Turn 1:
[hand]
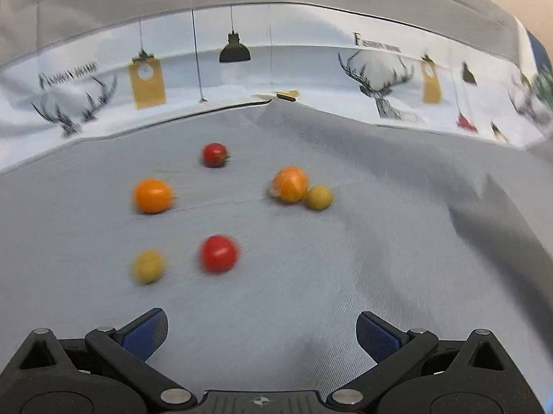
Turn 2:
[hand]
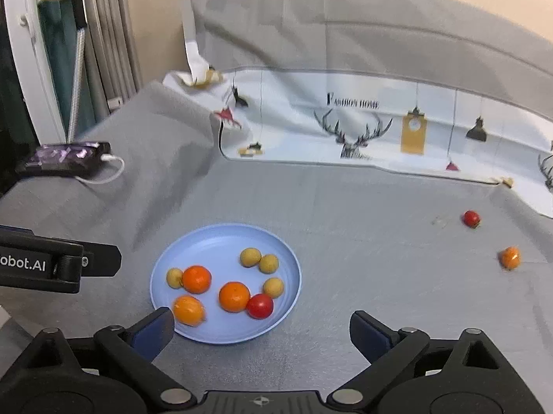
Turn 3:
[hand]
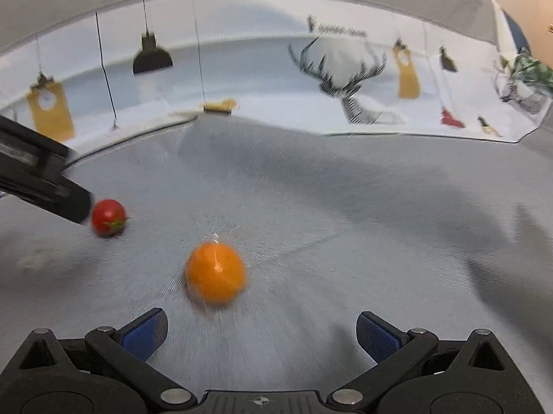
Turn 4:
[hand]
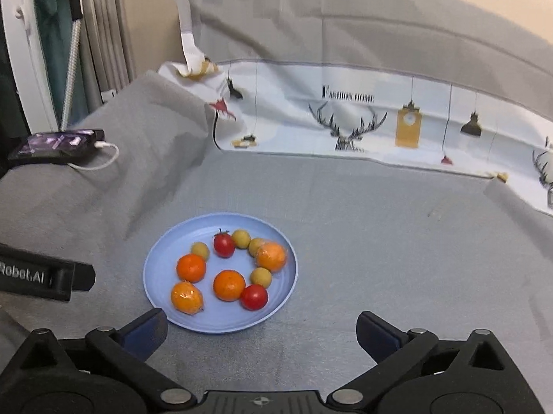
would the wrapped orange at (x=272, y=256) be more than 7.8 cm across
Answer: No
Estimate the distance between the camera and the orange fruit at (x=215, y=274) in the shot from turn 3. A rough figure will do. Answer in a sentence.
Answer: The orange fruit at (x=215, y=274) in the shot from turn 3 sits about 17 cm away.
